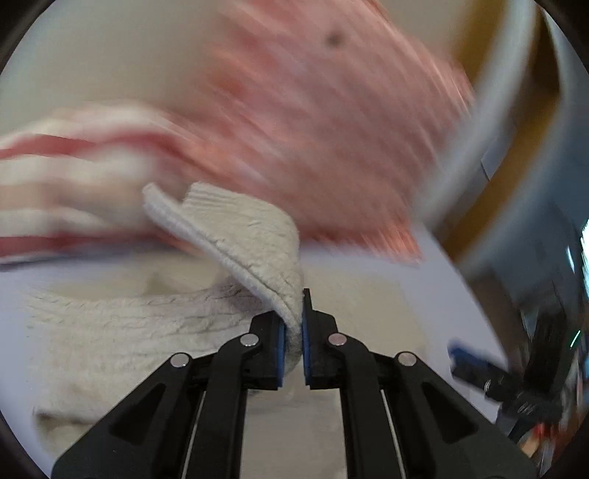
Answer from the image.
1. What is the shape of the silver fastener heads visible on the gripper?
Round
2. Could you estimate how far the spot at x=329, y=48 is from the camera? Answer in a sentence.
Its depth is about 7.2 in.
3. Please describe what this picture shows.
A black two-fingered gripper holds a bunched part of a cream fabric item above a pale surface, with blurred pink and red-and-white striped fabrics behind it.
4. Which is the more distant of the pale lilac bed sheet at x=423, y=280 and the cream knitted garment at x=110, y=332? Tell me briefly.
the pale lilac bed sheet
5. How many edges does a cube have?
Twelve edges
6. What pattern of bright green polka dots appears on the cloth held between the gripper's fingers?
The cloth between the fingers is a plain cream or off-white colour, without green polka dots.
